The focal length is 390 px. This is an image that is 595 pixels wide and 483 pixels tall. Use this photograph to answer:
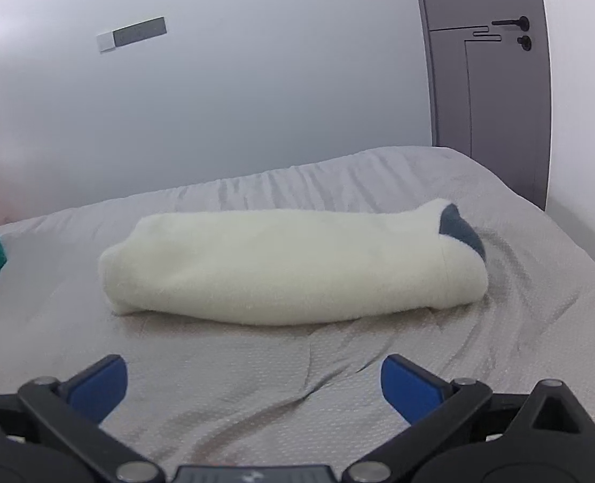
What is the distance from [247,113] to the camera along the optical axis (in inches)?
71.59

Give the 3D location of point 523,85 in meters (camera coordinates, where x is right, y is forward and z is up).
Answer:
(0.725, 1.029, 0.497)

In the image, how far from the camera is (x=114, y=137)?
70.32 inches

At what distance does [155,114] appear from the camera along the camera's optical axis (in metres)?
1.77

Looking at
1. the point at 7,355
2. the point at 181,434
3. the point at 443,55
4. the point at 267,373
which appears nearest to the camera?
the point at 181,434

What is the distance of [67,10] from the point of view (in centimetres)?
147.1

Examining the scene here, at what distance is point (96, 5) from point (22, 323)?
176.6 cm

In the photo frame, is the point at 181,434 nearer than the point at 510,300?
Yes

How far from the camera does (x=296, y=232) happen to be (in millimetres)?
409

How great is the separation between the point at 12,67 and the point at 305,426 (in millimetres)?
2231

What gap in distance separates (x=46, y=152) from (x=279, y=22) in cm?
136.9

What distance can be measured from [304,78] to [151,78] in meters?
0.73

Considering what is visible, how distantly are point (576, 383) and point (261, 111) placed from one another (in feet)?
5.87

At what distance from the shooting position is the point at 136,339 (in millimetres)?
366

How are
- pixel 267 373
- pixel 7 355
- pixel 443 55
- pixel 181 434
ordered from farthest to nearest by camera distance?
pixel 443 55
pixel 7 355
pixel 267 373
pixel 181 434

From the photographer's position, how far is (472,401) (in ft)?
0.26

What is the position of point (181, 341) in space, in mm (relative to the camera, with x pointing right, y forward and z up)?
(-109, 355, -95)

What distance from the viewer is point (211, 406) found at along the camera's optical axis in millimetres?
271

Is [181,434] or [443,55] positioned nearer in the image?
[181,434]

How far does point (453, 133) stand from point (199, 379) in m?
1.71

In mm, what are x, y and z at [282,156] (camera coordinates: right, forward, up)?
(-68, 1918, 423)

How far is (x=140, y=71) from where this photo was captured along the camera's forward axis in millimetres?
1678
